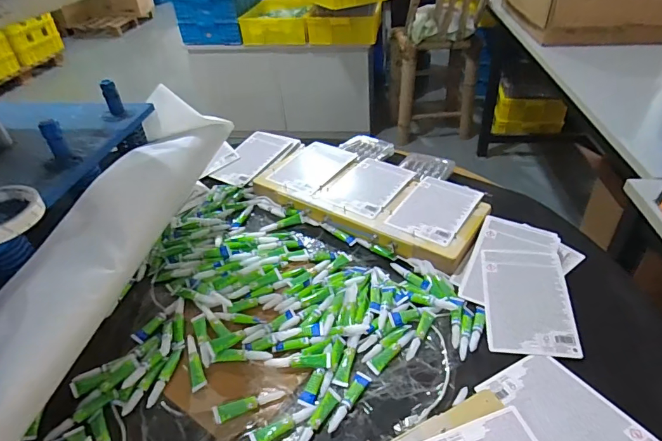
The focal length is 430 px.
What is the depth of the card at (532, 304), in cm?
62.1
